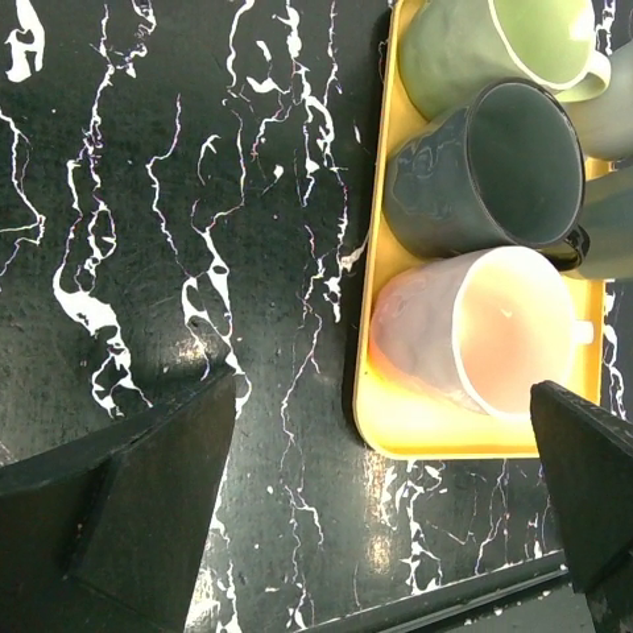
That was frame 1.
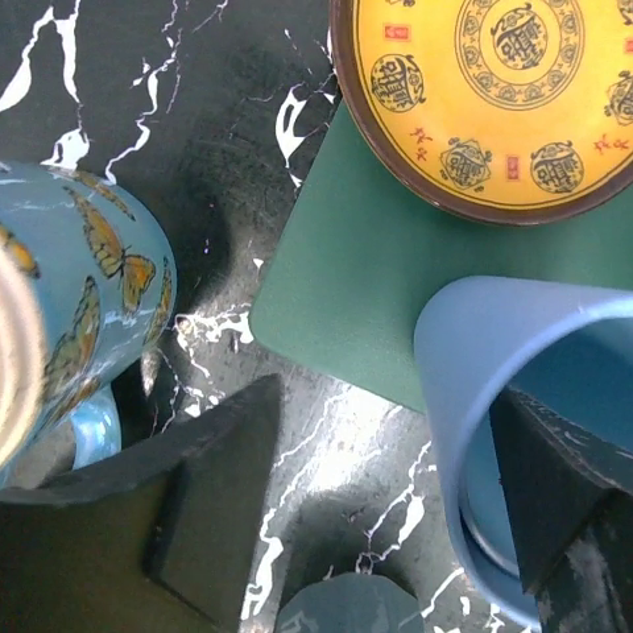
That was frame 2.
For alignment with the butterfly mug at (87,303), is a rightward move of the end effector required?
No
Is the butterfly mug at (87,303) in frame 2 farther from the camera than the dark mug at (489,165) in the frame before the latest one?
No
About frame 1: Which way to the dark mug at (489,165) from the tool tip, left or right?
Right
